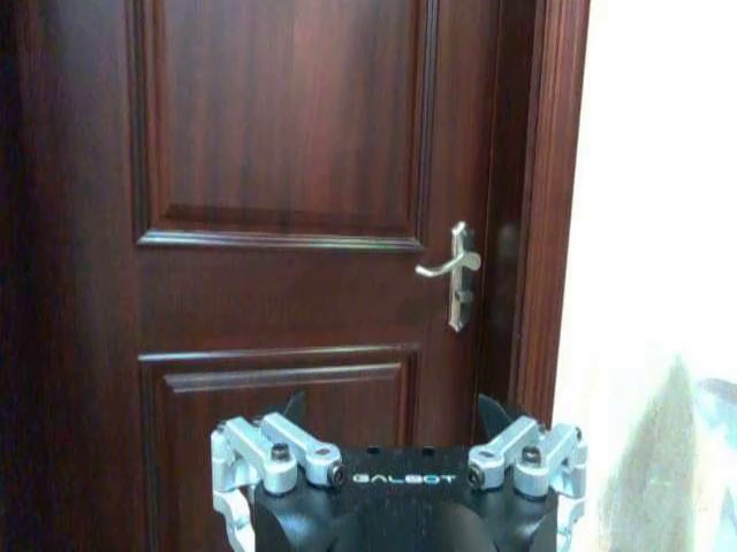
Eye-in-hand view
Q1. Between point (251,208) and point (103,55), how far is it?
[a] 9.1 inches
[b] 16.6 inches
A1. [a] 9.1 inches

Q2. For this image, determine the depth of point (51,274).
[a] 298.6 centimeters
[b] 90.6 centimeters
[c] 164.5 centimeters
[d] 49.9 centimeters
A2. [d] 49.9 centimeters

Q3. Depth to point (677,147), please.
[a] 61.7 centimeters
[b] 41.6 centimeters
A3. [a] 61.7 centimeters

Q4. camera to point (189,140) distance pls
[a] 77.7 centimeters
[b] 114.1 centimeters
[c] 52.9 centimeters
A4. [c] 52.9 centimeters

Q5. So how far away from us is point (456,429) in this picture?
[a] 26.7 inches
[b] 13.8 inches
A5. [a] 26.7 inches

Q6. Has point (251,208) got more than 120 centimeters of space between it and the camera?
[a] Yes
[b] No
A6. [b] No

